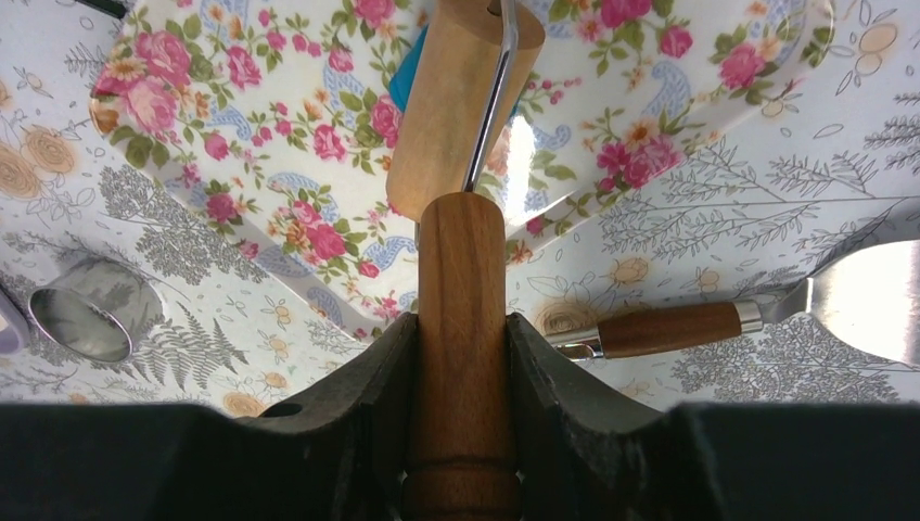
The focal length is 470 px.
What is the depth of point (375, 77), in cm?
22.5
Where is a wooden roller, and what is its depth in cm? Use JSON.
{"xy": [451, 86], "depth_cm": 16.7}
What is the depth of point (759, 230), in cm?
24.8
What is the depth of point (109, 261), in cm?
32.7
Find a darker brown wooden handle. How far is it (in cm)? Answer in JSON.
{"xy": [653, 331], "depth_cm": 27.3}
